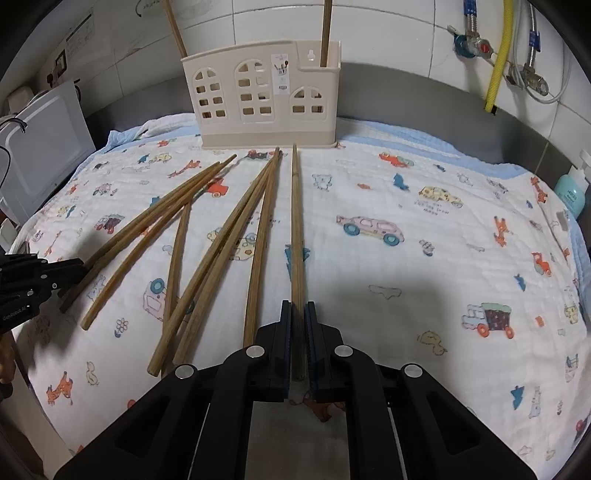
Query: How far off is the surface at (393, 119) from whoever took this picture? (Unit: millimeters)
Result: 306
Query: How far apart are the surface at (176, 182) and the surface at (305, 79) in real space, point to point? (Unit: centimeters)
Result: 18.9
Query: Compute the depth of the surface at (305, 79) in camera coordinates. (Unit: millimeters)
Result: 199
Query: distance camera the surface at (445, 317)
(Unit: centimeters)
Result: 12.3
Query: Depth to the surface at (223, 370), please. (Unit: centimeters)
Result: 6.5
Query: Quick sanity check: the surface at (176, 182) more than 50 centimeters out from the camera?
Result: no
